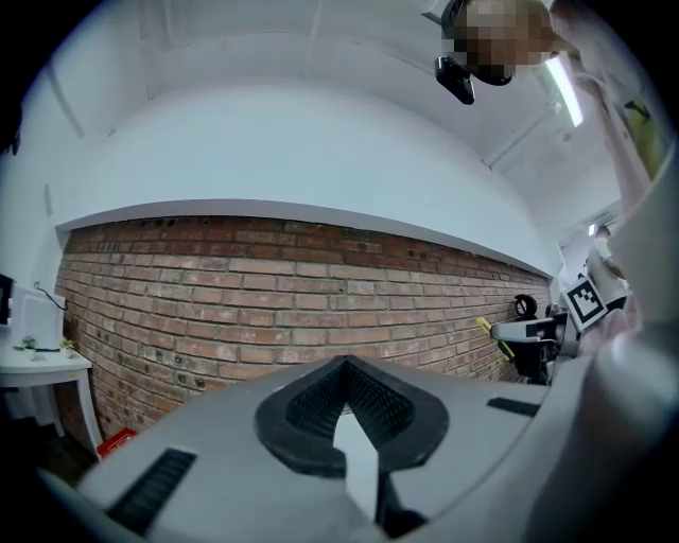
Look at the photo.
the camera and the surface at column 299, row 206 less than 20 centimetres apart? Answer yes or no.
No
